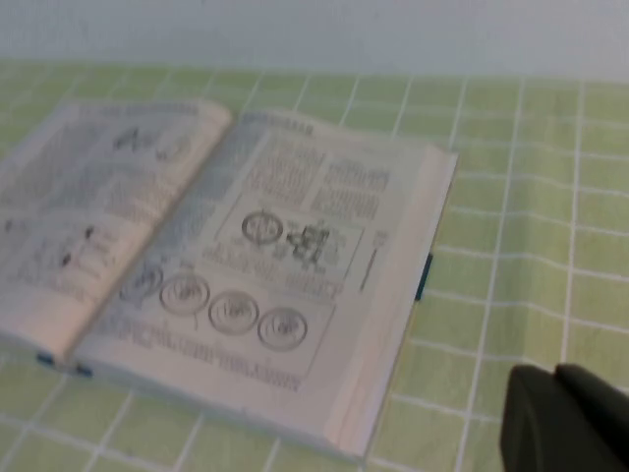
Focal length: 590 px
(1) Depth comparison between the surface at 25,287 and the surface at 16,99: which is farther?
Solution: surface at 16,99
(2) which is nearer, the surface at 485,384 or the surface at 199,216
Solution: surface at 485,384
(3) Which of the two, the surface at 99,323 or the surface at 592,164, is further from the camera?
Solution: surface at 592,164
(4) Estimate how far from the lens the surface at 100,439 is. Answer in inches.
Solution: 14.3
(5) Checking: how far is the surface at 25,287 from the surface at 199,216 in inches?
Solution: 4.9
